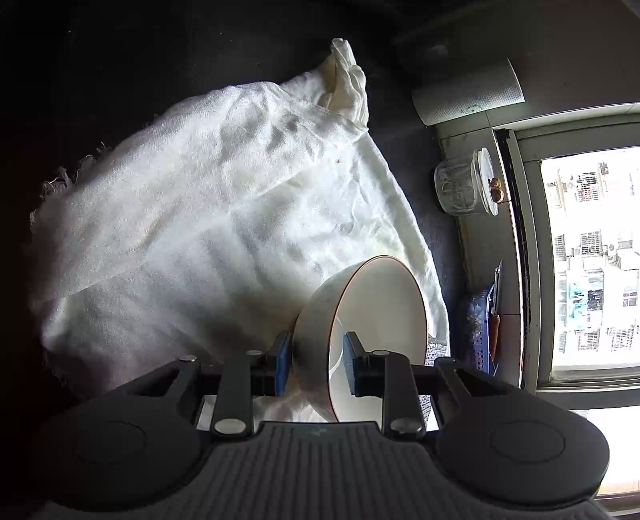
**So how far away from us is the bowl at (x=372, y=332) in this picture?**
7.8 inches

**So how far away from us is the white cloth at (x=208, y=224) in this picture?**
5.9 inches

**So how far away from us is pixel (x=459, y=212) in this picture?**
16.0 inches

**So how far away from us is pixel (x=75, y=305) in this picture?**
4.1 inches

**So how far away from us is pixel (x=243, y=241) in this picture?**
6.7 inches

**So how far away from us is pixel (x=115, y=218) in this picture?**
4.3 inches

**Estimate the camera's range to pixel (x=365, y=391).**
4.0 inches

